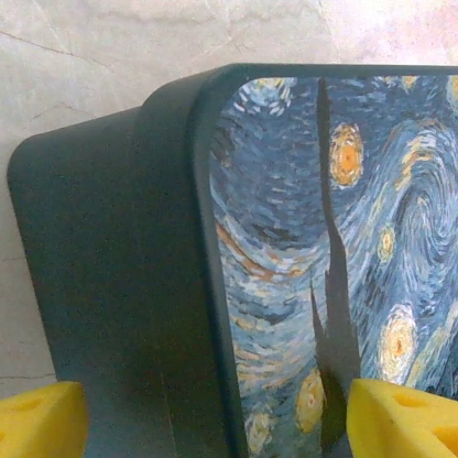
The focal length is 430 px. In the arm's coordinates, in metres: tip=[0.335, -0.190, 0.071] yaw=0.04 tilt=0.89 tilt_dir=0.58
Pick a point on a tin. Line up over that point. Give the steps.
Tin: pixel (141, 283)
Spot straight below the gripper: (215, 403)
Gap right in the picture ≈ -0.022 m
Gap up in the picture ≈ 0.029 m
Picture right, in the arm's axes = (cos(yaw), sin(yaw)) = (cos(0.04), sin(0.04)) = (0.999, 0.040)
Picture up, in the arm's axes = (-sin(yaw), cos(yaw)) = (-0.040, 0.999)
Move = gap right × picture right + gap up × picture up = -0.022 × (0.999, 0.040) + 0.029 × (-0.040, 0.999) = (-0.023, 0.028) m
Goal = tip + move = (0.335, -0.190) + (-0.023, 0.028) = (0.312, -0.162) m
Length of the move = √((-0.023)² + 0.028²) = 0.036 m
Lined up to begin with (within 0.02 m)? 0.036 ≥ 0.02, so no
